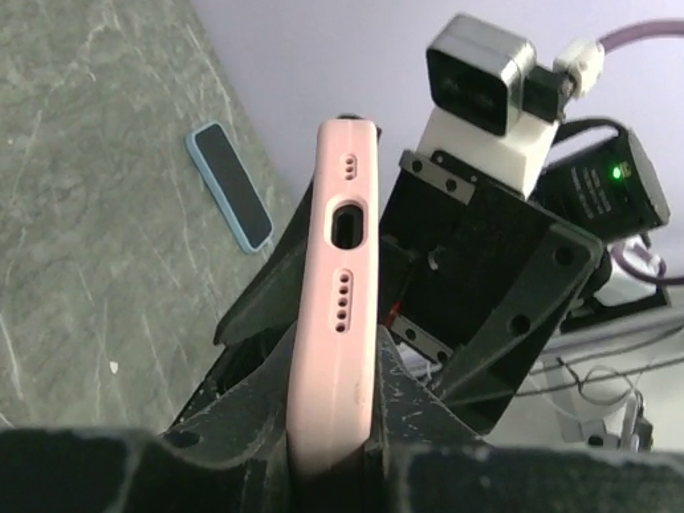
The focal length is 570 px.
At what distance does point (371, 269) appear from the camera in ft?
0.325

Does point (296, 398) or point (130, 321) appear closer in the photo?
point (296, 398)

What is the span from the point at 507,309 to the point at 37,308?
1.075ft

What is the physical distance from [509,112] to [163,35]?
1.748 ft

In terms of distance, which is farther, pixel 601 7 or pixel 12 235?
pixel 601 7

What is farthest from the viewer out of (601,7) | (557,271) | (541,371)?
(541,371)

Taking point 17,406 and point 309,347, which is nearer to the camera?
point 309,347

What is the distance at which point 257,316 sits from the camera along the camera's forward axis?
256 millimetres

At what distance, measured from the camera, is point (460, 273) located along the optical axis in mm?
265

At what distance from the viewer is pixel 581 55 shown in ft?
0.811

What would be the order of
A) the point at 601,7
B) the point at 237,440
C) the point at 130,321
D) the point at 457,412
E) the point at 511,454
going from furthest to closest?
the point at 601,7
the point at 130,321
the point at 457,412
the point at 237,440
the point at 511,454

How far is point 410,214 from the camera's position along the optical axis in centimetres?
27.9

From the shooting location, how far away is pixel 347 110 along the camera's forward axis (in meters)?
0.794

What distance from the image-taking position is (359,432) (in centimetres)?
8.1

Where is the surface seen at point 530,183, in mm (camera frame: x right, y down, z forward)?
(86, -33, 257)

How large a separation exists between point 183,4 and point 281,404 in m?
0.733

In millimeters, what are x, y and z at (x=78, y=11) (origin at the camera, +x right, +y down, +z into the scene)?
(-241, -225, 536)

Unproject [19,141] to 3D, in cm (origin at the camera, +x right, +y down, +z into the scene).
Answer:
(-23.7, -8.5, 43.1)

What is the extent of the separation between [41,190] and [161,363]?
16.7 centimetres

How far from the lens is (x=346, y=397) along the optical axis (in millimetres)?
83

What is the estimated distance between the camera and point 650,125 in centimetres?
75.1

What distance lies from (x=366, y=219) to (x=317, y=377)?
0.106 feet

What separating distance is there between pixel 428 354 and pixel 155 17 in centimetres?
54.4
